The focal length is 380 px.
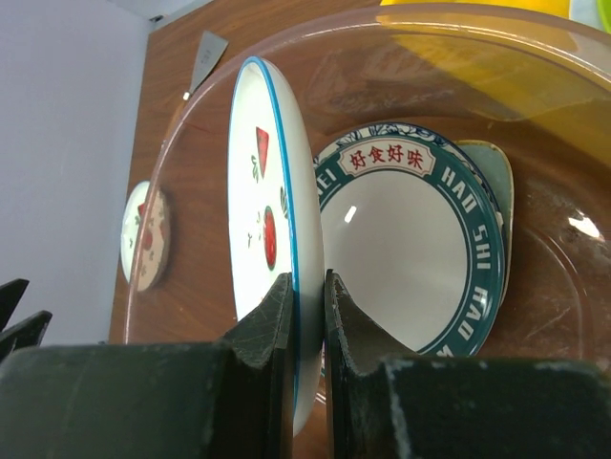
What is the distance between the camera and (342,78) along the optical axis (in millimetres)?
245

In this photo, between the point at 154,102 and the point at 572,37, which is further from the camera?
the point at 154,102

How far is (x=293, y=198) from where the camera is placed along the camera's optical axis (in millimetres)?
124

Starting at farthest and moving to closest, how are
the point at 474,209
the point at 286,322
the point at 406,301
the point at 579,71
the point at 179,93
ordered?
1. the point at 179,93
2. the point at 406,301
3. the point at 474,209
4. the point at 579,71
5. the point at 286,322

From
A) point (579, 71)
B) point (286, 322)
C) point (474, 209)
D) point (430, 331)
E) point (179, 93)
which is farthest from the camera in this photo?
point (179, 93)

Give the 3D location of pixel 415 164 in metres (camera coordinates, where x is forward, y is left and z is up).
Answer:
(0.277, -0.076, 0.052)

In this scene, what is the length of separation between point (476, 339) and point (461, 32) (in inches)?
6.74

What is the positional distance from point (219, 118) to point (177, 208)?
0.101m

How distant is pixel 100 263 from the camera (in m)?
0.830

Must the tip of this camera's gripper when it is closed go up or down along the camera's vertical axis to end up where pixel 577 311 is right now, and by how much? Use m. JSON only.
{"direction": "down", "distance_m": 0.032}

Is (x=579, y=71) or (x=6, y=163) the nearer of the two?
(x=579, y=71)

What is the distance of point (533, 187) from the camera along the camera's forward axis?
0.261 meters

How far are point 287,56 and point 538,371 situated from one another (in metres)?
0.235

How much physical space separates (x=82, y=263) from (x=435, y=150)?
809mm

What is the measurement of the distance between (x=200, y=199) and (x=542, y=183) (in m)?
0.287

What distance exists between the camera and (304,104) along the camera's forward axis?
29.4 cm

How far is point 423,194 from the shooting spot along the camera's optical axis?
278mm

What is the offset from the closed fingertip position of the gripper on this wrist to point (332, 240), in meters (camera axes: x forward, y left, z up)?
(0.183, -0.019, 0.013)

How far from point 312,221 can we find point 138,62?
0.875m

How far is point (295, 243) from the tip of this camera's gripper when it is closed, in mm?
31

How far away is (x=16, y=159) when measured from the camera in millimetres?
697

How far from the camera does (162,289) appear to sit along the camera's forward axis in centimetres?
66.5

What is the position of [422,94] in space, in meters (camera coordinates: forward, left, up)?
(0.236, -0.069, 0.089)

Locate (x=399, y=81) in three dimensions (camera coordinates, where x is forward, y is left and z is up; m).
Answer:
(0.229, -0.053, 0.094)

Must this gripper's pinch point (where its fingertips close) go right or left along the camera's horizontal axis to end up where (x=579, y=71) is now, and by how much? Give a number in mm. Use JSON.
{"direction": "right", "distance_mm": 88}

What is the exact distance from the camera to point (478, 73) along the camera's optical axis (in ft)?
0.627
